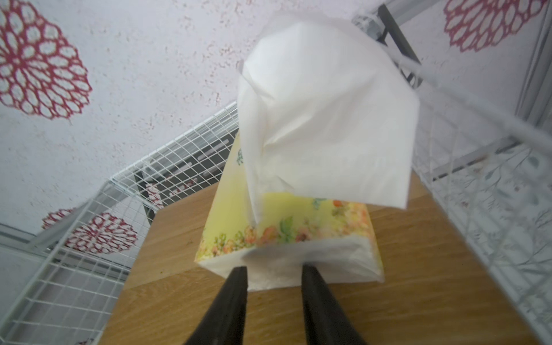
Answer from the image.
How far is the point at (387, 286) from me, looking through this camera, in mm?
It's 99 millimeters away.
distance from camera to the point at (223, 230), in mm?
It's 105 millimeters away.
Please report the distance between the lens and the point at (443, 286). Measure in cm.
The depth is 8.9 centimeters.
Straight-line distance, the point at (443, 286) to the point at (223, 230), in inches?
Best guess: 4.3 inches.
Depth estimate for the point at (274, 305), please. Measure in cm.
About 11.9 centimeters from the camera.
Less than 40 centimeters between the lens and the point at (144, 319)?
yes
